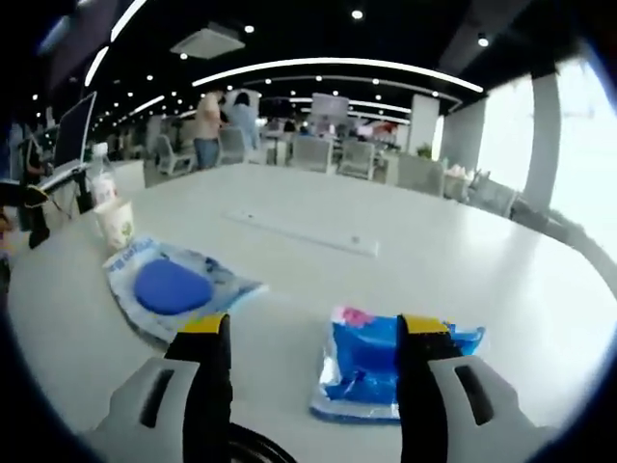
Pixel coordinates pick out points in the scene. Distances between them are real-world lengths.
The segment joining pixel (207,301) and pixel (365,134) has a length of 597.6 centimeters.
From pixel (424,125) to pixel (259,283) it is 554.6 centimeters.
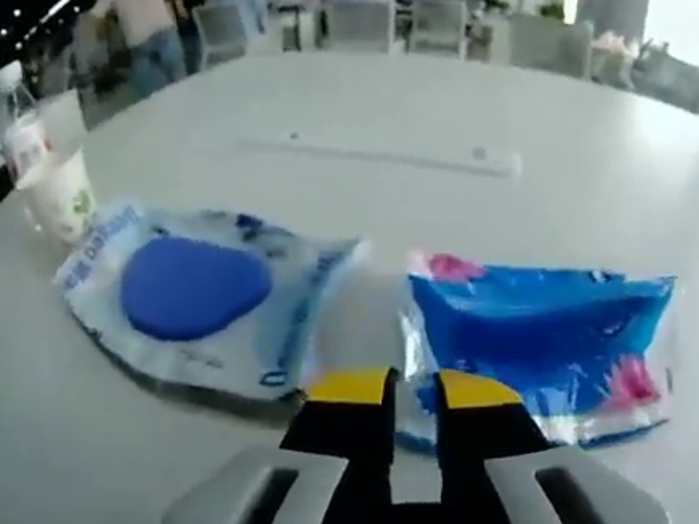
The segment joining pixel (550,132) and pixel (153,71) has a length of 270.9 centimeters.
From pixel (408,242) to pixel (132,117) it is 59.7 centimeters.
